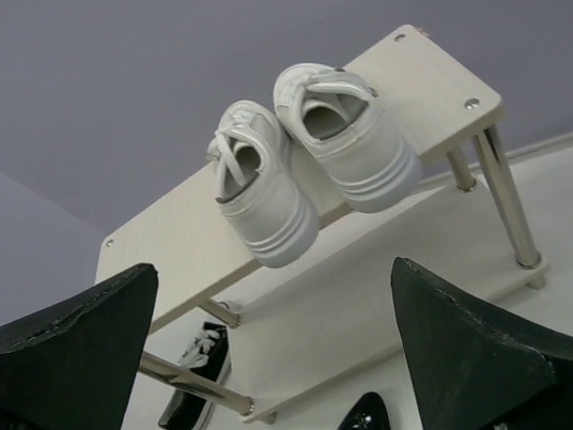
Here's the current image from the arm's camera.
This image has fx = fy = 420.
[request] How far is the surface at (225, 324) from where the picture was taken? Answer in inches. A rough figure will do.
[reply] Somewhere near 33 in.
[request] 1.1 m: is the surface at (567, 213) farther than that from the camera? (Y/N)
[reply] N
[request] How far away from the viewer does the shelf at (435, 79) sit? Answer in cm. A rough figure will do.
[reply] About 38 cm from the camera.
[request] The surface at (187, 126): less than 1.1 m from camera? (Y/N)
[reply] Y
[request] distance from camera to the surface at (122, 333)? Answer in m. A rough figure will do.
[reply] Maybe 0.12 m.
